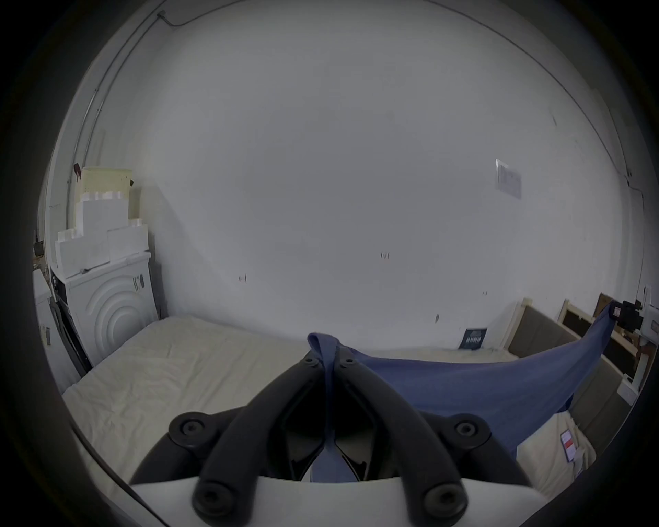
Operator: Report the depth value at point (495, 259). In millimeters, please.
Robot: Around 770 mm.
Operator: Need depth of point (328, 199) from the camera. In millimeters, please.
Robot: Around 779 mm.
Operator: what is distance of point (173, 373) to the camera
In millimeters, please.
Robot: Around 487 mm.
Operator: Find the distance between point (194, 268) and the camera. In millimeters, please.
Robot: Around 898 mm.
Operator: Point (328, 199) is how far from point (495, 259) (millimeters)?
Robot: Around 893 mm.
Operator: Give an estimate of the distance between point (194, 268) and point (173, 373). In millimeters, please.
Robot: Around 585 mm.
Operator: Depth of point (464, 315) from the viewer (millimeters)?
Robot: Around 847 mm.
